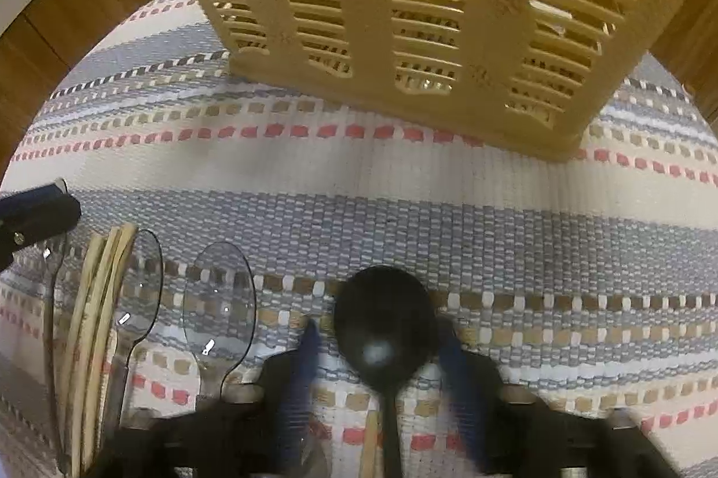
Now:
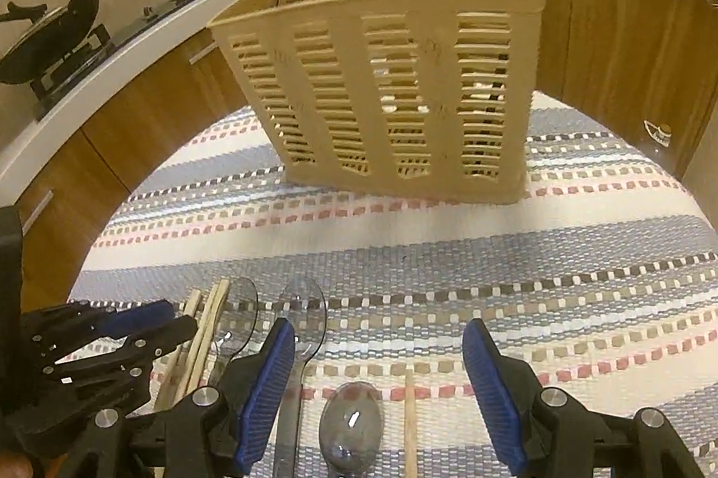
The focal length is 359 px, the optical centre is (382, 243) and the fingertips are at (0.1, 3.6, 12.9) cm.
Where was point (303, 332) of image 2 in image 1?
[226, 321]
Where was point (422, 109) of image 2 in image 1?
out of view
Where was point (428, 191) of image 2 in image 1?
[440, 118]
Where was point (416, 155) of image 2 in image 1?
[433, 61]
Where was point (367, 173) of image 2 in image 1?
[346, 75]
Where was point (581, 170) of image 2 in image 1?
[652, 137]
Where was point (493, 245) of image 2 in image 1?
[525, 226]
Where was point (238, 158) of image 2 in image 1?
[176, 39]
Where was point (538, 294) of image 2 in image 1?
[574, 317]
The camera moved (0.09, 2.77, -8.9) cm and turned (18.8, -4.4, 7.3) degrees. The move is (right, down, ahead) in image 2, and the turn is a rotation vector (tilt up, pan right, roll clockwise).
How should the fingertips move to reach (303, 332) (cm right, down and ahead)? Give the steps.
In image 1: (226, 321)
Lens distortion: large, but it mostly cancels out here
With the camera's turn undone = (226, 321) rotated by (-18.8, 4.4, -7.3) degrees = (258, 475)
Parallax in y = 475 − 332 = 143 px
Pixels from centre = 475 − 243 = 232 px
Depth = (focal length × move down − pixels from centre × move ahead) ÷ parallax = (359 × 2.77 − 232 × (-8.9)) ÷ 143 = (994.43 − (-2064.8)) ÷ 143 = 3059.23 ÷ 143 = 21.4 cm
Right of the camera ≈ -4.9 cm
Down from the camera ≈ 5.5 cm
Offset = (right, down, depth) − fingertips = (-4.9, 5.5, 21.4) − (0.1, 3.6, 12.9) = (-5.0, 1.9, 8.5) cm
Is that point where the fingertips would close? no
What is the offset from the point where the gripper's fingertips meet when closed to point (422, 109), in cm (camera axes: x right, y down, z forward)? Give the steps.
In image 1: out of view, so can't triangulate
Estimated depth ≈ 18.8 cm
Right of the camera ≈ 2.2 cm
Down from the camera ≈ -7.4 cm
Offset = (right, down, depth) − fingertips = (2.2, -7.4, 18.8) − (0.1, 3.6, 12.9) = (2.1, -11.0, 5.9) cm
Is that point where the fingertips would close? no
